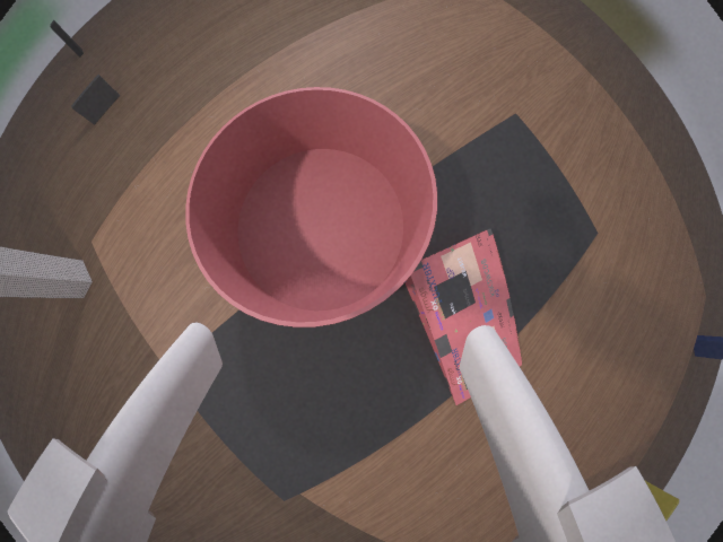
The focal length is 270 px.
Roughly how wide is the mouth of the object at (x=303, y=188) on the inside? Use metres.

0.185 m

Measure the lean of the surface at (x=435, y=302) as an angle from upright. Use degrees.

77 deg

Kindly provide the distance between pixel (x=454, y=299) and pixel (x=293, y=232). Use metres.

0.183 m

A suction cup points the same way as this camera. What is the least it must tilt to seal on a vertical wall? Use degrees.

85 deg

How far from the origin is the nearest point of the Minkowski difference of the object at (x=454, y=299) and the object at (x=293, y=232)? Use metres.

0.005 m

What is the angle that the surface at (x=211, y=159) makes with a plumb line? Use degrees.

0 deg

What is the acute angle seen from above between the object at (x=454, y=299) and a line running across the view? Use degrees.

66 deg

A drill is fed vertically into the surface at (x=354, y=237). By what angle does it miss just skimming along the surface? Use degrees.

90 deg

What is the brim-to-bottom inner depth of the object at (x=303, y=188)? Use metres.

0.104 m

